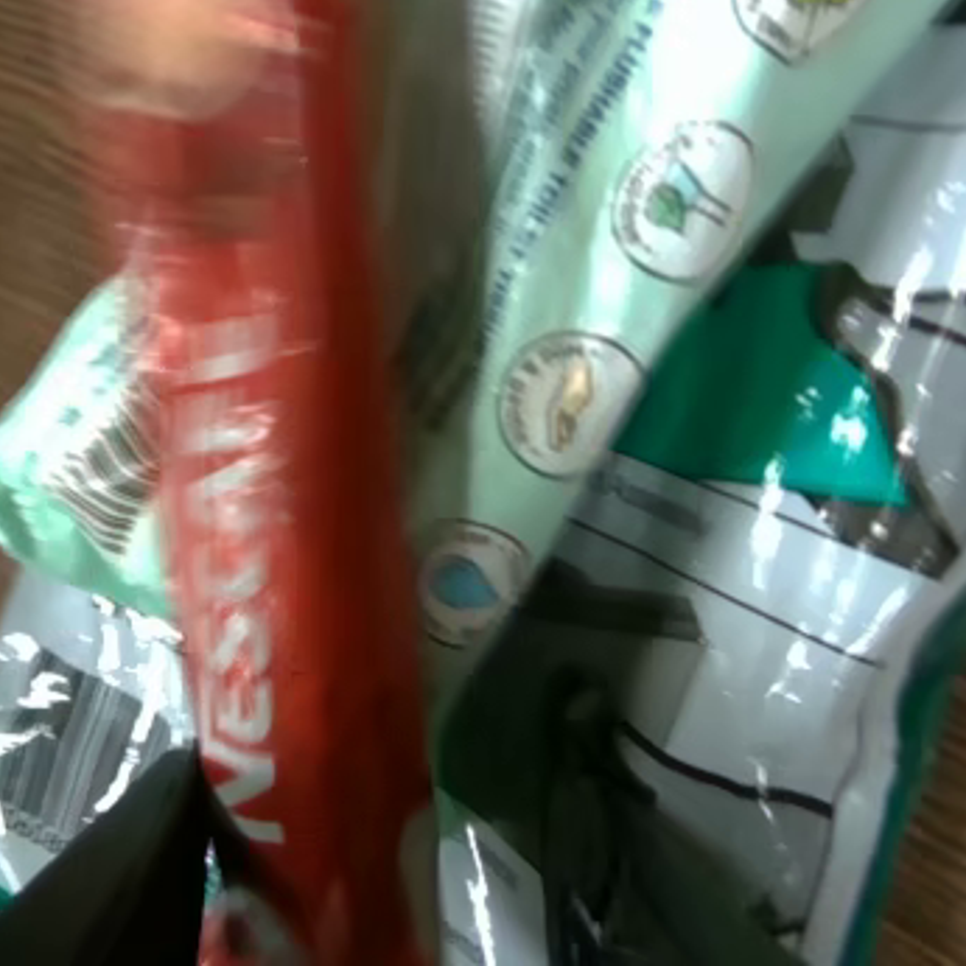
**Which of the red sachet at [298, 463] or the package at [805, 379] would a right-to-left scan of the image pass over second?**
the red sachet

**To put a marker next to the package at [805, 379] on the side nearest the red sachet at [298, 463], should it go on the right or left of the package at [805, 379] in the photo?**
left

